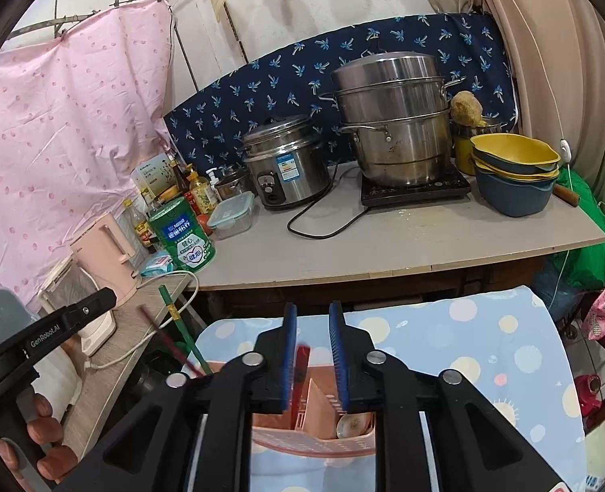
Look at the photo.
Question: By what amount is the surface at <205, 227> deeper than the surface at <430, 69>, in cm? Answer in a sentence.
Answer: The distance from the camera to the surface at <205, 227> exceeds that to the surface at <430, 69> by 41.4 centimeters.

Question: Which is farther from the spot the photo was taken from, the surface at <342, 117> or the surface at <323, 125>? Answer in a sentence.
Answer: Of the surface at <342, 117> and the surface at <323, 125>, the one sitting further away is the surface at <323, 125>.

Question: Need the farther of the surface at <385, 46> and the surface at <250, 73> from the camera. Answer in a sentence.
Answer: Between the surface at <385, 46> and the surface at <250, 73>, the one lying at greater depth is the surface at <250, 73>.

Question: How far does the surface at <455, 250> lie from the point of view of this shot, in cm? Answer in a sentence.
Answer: Judging by eye, the surface at <455, 250> is 40.6 centimeters from the camera.

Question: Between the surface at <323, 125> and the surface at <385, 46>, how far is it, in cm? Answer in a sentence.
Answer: The direct distance between the surface at <385, 46> and the surface at <323, 125> works out to 39.4 centimeters.

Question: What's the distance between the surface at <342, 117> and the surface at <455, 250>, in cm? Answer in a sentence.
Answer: The 3D distance between the surface at <342, 117> and the surface at <455, 250> comes to 41.5 centimeters.

